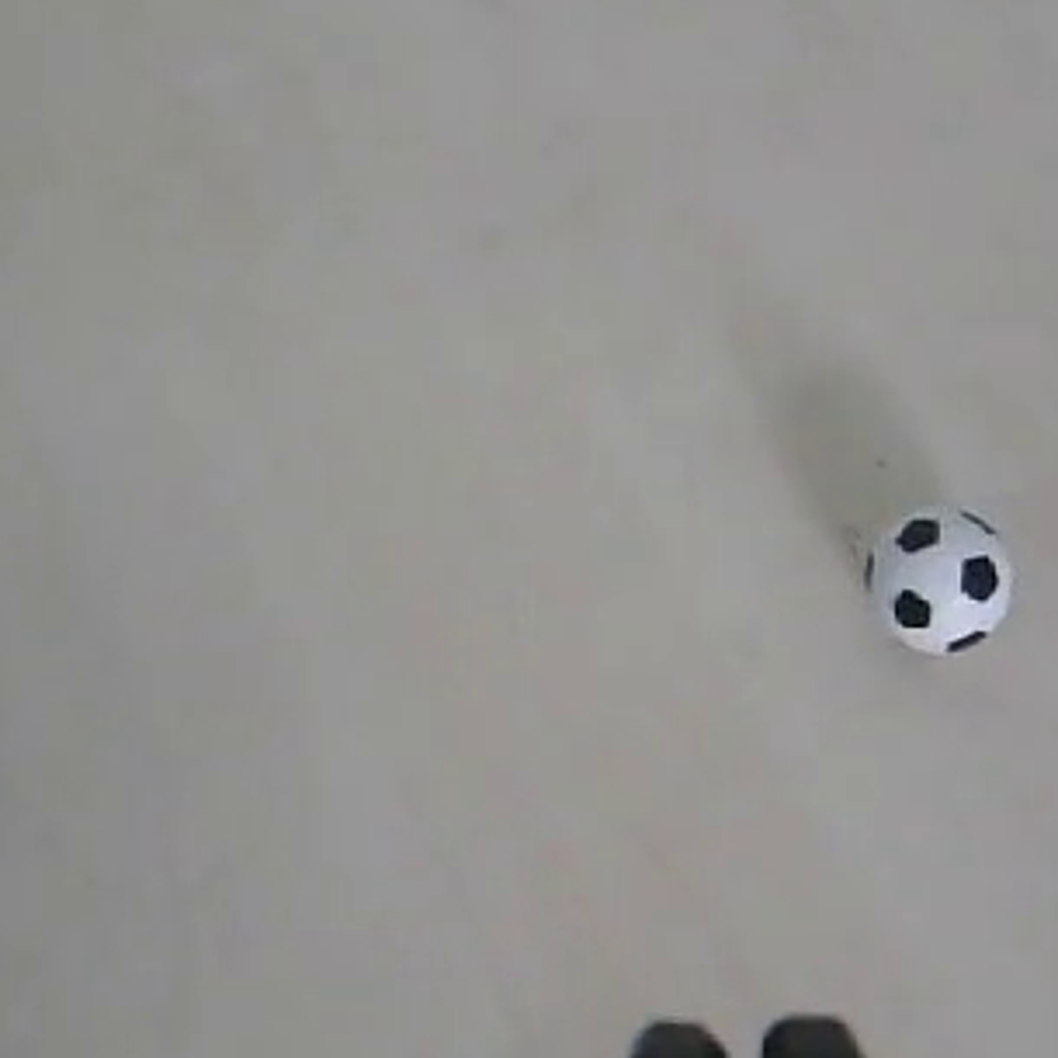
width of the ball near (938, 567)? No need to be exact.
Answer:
approximately 3 centimeters
